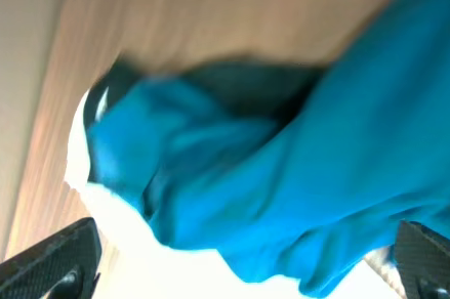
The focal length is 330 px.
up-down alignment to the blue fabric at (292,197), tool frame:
Down by 6 inches.
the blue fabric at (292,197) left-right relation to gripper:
Right.
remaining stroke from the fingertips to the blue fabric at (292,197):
8 inches.
